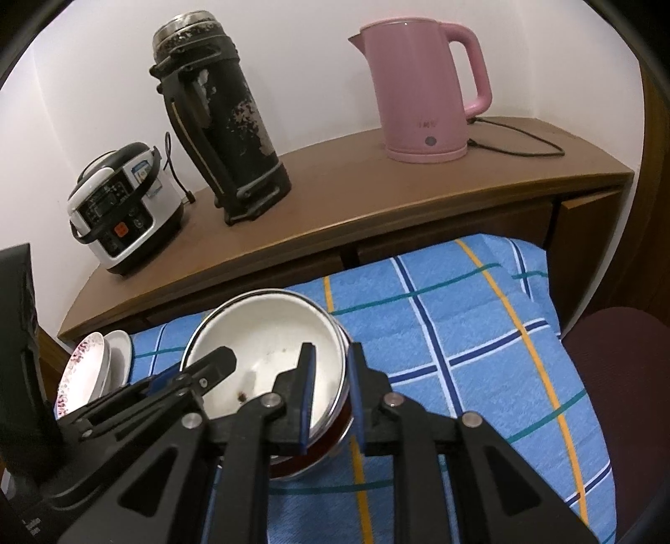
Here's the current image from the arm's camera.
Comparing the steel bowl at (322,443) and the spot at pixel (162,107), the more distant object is the spot at pixel (162,107).
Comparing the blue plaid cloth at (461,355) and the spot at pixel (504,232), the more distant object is the spot at pixel (504,232).
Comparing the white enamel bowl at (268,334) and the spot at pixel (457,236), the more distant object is the spot at pixel (457,236).
